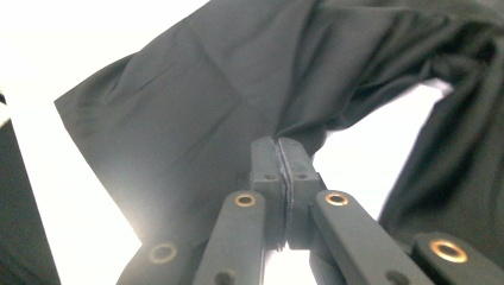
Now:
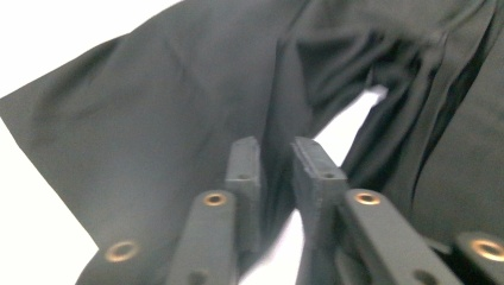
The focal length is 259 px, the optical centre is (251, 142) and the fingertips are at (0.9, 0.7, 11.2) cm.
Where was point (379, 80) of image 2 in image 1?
[439, 70]
